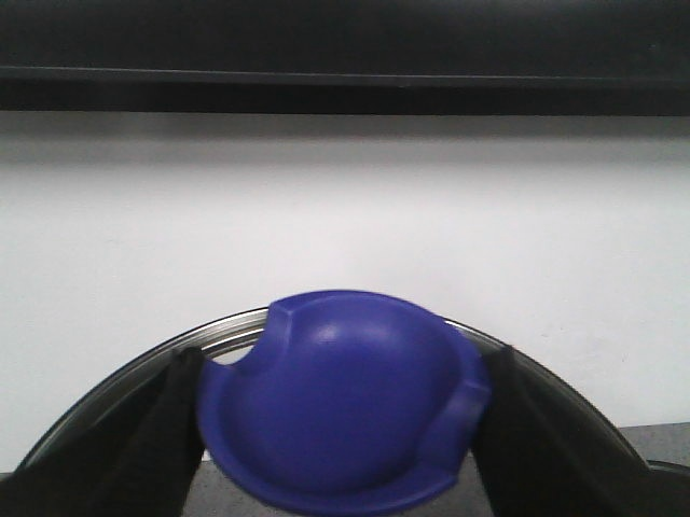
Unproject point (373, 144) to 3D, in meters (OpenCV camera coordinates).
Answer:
(0.020, -0.065, 0.376)

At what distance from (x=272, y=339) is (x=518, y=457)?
5.7 centimetres

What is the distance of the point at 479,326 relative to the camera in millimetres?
448

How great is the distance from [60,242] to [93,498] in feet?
1.160

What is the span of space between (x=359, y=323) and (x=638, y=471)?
6.7 cm

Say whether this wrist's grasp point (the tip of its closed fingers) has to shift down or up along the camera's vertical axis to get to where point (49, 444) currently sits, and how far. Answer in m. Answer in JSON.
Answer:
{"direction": "down", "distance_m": 0.024}

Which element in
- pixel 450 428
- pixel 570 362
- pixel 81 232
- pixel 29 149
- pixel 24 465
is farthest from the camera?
pixel 570 362

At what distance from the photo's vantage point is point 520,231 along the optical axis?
16.46 inches

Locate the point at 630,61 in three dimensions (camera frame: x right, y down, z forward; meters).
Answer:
(0.170, -0.105, 0.320)

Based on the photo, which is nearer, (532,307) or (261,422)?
(261,422)

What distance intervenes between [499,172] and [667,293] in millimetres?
195

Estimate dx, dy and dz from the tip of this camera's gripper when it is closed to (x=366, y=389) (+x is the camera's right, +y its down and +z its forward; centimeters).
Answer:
(0.5, 0.1, 0.3)

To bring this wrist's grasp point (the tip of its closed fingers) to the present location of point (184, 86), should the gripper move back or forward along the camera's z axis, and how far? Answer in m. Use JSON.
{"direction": "forward", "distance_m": 0.161}

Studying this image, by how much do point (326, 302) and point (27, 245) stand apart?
0.321 meters

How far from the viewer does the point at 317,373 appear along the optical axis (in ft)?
0.395

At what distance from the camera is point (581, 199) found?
1.361 feet

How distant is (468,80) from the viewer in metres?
0.299

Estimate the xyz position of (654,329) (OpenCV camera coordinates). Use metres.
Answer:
(0.270, 0.080, 0.469)

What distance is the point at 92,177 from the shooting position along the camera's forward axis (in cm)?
35.6

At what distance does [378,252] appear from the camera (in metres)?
0.408

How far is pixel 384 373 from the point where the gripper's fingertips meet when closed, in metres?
0.011

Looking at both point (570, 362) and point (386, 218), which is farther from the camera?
point (570, 362)

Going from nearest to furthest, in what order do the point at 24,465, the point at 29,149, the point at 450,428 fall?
the point at 450,428
the point at 24,465
the point at 29,149

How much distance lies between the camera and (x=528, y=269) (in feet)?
1.418

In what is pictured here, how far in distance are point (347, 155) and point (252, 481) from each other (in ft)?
0.995

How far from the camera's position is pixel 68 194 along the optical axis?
1.176ft

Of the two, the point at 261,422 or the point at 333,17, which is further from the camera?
the point at 333,17
